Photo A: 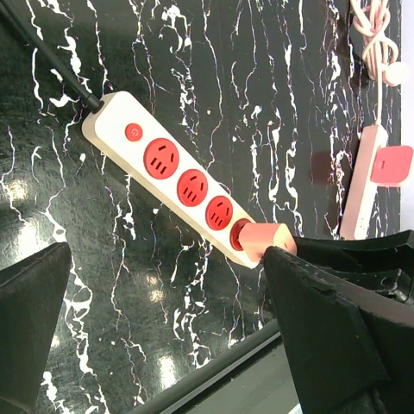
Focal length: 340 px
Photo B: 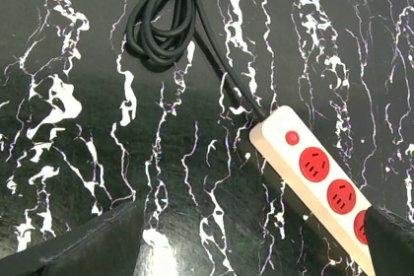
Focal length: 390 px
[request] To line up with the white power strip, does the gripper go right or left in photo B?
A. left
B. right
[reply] B. right
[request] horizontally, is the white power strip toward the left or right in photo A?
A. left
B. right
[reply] A. left
